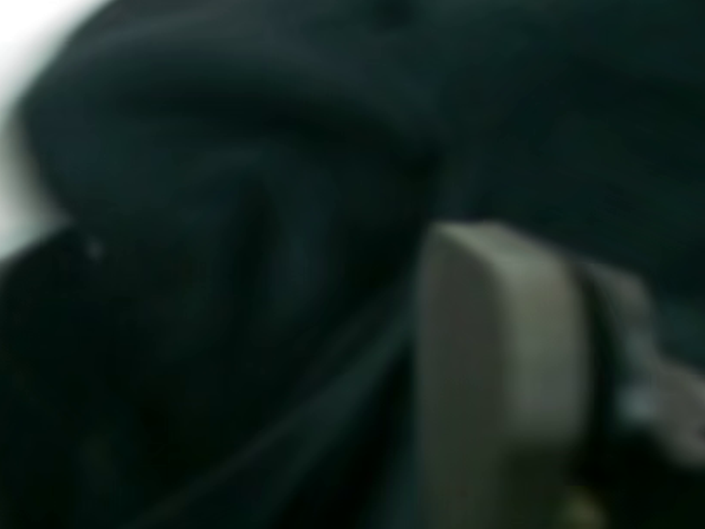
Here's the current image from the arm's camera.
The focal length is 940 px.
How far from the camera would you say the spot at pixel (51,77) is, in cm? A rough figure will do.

Around 17 cm

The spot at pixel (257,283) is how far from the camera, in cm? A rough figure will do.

Around 16 cm

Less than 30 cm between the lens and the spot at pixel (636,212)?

Yes

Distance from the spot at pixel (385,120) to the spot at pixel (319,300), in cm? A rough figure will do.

Around 3 cm

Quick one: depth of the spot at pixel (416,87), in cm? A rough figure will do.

Around 17 cm

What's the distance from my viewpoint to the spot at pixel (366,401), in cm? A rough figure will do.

Around 16 cm

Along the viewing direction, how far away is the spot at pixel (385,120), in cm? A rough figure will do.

Around 16 cm

